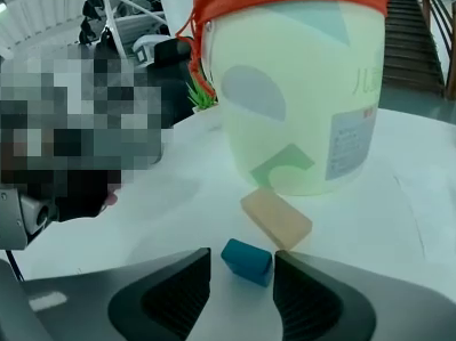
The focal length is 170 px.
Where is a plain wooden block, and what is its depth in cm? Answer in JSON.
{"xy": [285, 226], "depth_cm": 12.8}
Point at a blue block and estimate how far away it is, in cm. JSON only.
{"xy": [249, 262], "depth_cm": 9.6}
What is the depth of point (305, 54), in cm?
9.1
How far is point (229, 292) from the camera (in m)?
0.11
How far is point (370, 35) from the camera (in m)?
0.08
